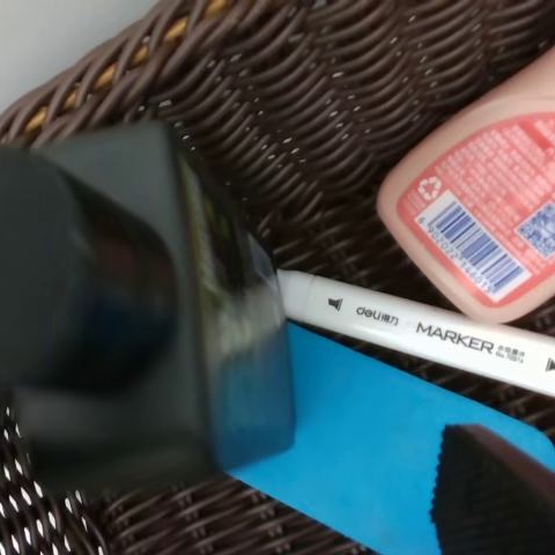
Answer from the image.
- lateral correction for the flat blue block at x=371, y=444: Right
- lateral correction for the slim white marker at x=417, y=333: Right
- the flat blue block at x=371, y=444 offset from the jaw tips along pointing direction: 68 mm
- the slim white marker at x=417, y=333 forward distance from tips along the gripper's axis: 81 mm
